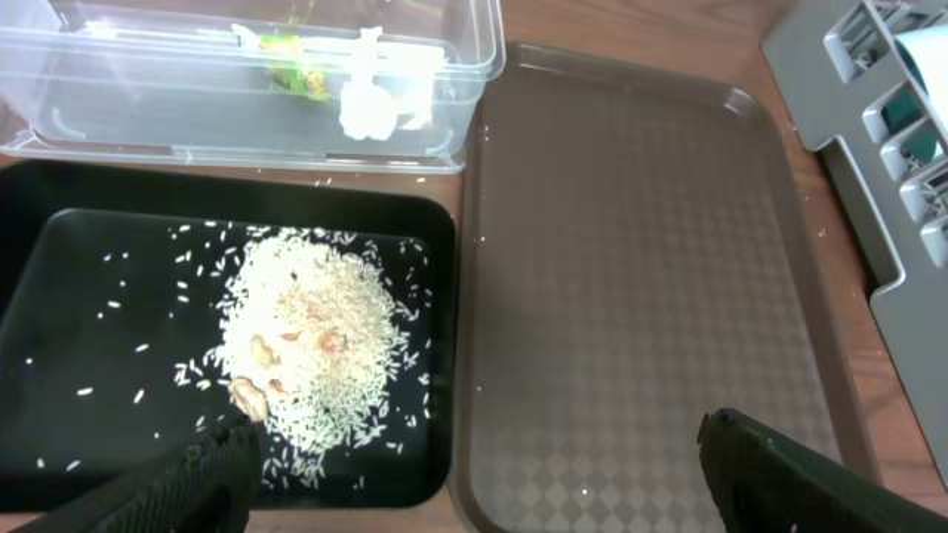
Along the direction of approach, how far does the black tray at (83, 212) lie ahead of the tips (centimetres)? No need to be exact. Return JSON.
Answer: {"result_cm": 22}
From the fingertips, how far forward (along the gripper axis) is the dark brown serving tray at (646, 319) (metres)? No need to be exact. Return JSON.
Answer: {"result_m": 0.24}
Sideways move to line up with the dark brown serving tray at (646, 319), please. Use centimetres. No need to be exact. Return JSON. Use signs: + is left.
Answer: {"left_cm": -13}
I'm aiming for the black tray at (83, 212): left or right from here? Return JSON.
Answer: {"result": "left"}
